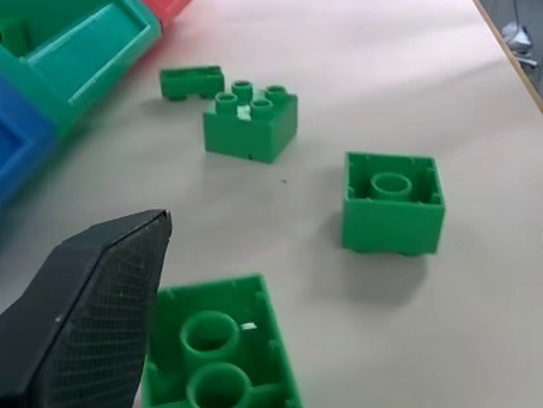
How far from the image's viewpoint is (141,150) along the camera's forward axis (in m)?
0.243

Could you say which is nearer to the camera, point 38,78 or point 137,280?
point 137,280

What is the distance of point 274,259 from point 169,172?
0.068 metres

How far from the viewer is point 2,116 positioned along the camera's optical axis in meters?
0.168

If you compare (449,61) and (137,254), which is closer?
(137,254)

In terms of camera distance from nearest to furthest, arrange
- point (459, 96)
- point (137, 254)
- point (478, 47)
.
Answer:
point (137, 254), point (459, 96), point (478, 47)

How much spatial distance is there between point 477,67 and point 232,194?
18.3 cm

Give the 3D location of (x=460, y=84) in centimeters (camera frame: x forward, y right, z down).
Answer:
(29.6, 10.3, -6.5)

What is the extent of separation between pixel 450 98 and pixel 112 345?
246mm

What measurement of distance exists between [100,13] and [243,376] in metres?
0.195

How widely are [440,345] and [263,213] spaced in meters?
0.081

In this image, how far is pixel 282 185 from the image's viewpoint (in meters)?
0.220

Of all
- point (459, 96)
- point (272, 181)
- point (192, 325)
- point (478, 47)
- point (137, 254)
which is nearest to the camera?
point (137, 254)

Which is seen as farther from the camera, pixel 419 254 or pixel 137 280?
pixel 419 254

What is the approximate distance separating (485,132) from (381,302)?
12.5 centimetres

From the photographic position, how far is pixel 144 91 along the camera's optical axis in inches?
11.44

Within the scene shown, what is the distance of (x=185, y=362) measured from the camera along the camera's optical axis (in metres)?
0.125

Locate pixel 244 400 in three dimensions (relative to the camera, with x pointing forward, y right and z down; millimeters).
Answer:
(111, -5, 38)

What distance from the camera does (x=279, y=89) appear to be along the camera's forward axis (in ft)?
0.804

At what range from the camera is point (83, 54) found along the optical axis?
0.227 m

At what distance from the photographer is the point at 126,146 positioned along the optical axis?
9.68 inches

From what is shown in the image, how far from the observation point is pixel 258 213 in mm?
205

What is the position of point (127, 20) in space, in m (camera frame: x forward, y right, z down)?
(0.267, -0.067, -0.086)
